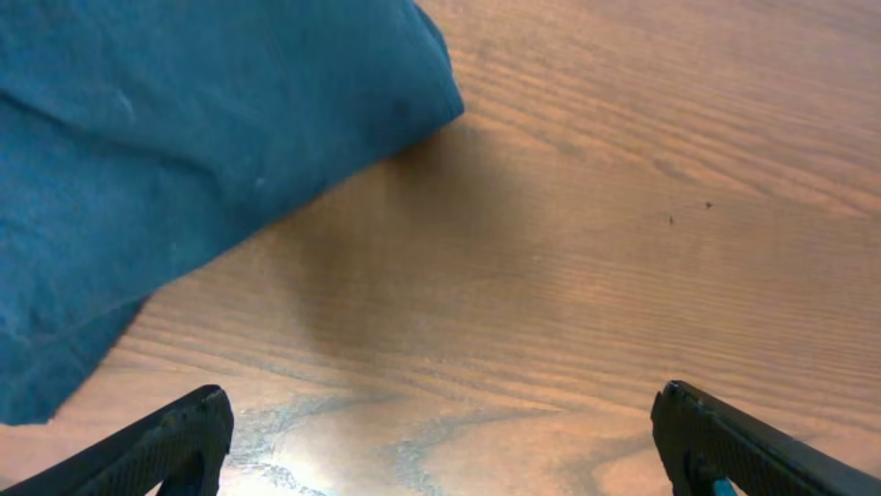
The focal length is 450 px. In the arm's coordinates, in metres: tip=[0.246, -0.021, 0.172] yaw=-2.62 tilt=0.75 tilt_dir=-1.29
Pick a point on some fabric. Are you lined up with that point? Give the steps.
Fabric: pixel (194, 110)
Spot straight below the gripper: (375, 383)
Offset right in the picture ~ -0.097 m
Offset up in the picture ~ 0.124 m
Picture right, in the arm's axes = (cos(yaw), sin(yaw)) = (cos(-2.62), sin(-2.62)) = (-0.867, -0.498)
Picture up, in the arm's axes = (-sin(yaw), cos(yaw)) = (0.498, -0.867)
Move = offset right * picture right + offset up * picture up = -0.097 * (-0.867, -0.498) + 0.124 * (0.498, -0.867) = (0.146, -0.059) m
New position = tip + move = (0.246, -0.021) + (0.146, -0.059) = (0.392, -0.080) m
Length of the move = sqrt(0.146**2 + (-0.059)**2) = 0.157 m
Lined up (within 0.02 m)? 0.157 >= 0.02, so no
